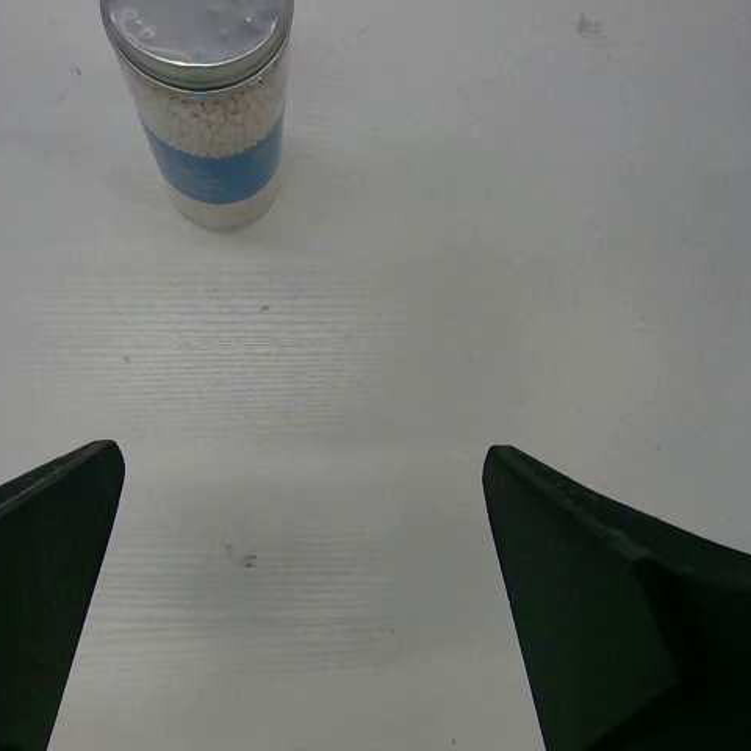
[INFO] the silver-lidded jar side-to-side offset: 1.2in left.
